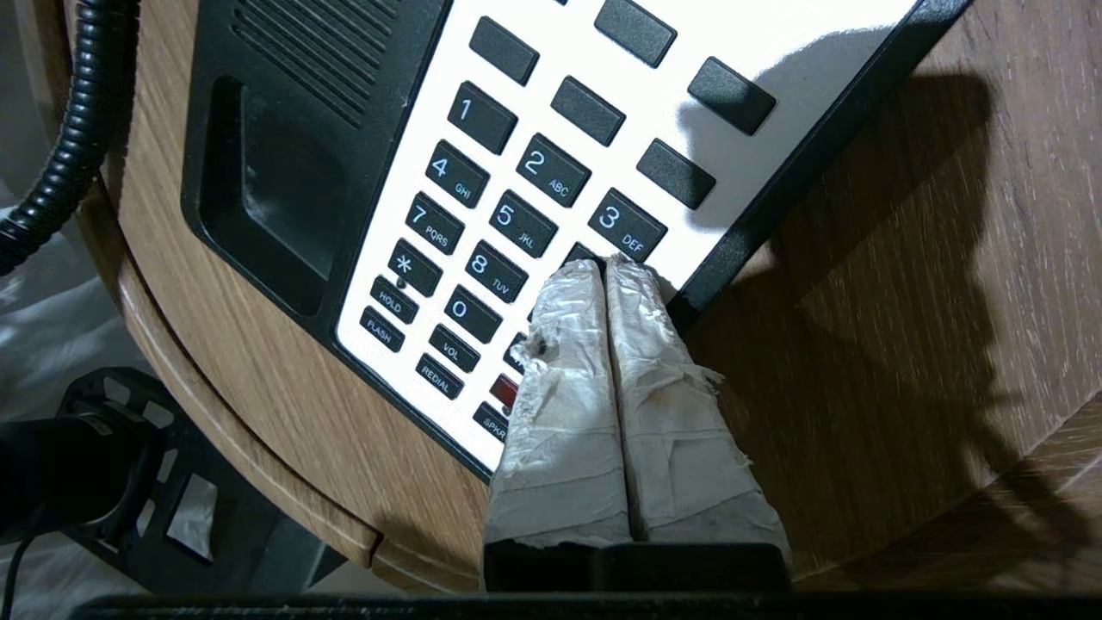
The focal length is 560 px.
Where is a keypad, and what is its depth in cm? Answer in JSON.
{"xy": [517, 215], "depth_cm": 12.3}
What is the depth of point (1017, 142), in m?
0.12
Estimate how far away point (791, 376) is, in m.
0.15
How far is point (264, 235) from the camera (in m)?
0.18
